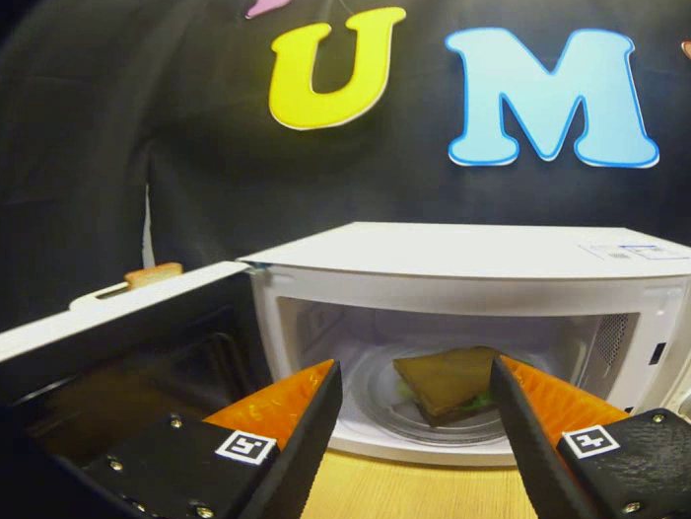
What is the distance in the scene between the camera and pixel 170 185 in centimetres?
75.1

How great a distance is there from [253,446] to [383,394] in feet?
0.958

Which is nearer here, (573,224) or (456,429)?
(456,429)

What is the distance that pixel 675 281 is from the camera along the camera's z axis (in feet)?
0.388

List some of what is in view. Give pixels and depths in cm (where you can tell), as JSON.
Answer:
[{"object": "glass turntable", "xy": [456, 430]}, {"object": "microwave door", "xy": [102, 334]}, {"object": "wooden table", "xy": [407, 512]}, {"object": "food", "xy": [450, 380], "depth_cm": 28.0}]

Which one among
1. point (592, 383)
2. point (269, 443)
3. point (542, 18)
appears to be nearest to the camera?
point (269, 443)

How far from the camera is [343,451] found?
11.13 inches

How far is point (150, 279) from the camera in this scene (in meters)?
0.388

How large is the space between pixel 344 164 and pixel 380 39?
0.948 feet

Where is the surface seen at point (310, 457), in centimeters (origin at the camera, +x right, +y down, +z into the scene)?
(-1.6, 7.7, 9.1)

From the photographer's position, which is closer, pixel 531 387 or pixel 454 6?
pixel 531 387

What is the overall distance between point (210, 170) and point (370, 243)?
1.852 ft

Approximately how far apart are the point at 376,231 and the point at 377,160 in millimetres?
208

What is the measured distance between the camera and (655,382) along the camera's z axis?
13.2 centimetres

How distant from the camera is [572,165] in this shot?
37.2 centimetres

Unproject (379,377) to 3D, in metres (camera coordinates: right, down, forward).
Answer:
(0.034, 0.164, 0.368)

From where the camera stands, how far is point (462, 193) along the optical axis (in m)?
0.468

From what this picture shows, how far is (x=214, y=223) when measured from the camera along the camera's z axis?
711 mm
